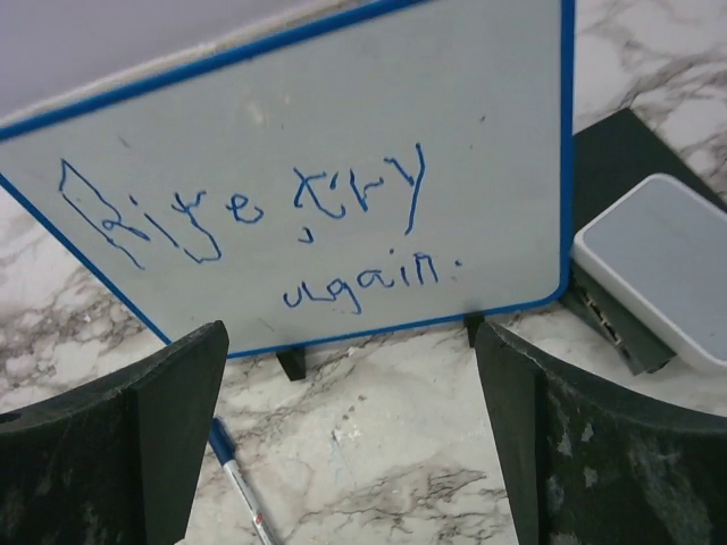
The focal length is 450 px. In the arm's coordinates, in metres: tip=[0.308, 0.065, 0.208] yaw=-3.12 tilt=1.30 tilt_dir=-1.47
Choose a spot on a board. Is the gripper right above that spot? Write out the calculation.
Board: pixel (347, 175)
Going straight down, the gripper lands at: (435, 408)
Gap right in the image: about -0.018 m
Gap up in the image: about 0.100 m
Image right, in the arm's axes = (cos(yaw), sin(yaw)) = (cos(-3.12), sin(-3.12)) = (-1.000, -0.022)
Image up, in the arm's axes = (-sin(yaw), cos(yaw)) = (0.022, -1.000)
Move = gap right * image right + gap up * image up = -0.018 * (-1.000, -0.022) + 0.100 * (0.022, -1.000) = (0.020, -0.100) m
Target = tip + move = (0.308, 0.065) + (0.020, -0.100) = (0.328, -0.035) m
Distance to move = sqrt(0.020^2 + (-0.100)^2) = 0.102 m
Lined up (within 0.02 m)? 0.102 >= 0.02, so no
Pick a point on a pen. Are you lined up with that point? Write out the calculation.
Pen: pixel (220, 442)
Going straight down, the gripper lands at: (435, 408)
Gap right in the image: about -0.169 m
Gap up in the image: about -0.019 m
Image right, in the arm's axes = (cos(yaw), sin(yaw)) = (cos(-3.12), sin(-3.12)) = (-1.000, -0.022)
Image up, in the arm's axes = (-sin(yaw), cos(yaw)) = (0.022, -1.000)
Move = gap right * image right + gap up * image up = -0.169 * (-1.000, -0.022) + (-0.019) * (0.022, -1.000) = (0.169, 0.023) m
Target = tip + move = (0.308, 0.065) + (0.169, 0.023) = (0.477, 0.088) m
Distance to move = sqrt(0.169^2 + 0.023^2) = 0.171 m
Lined up (within 0.02 m)? 0.171 >= 0.02, so no
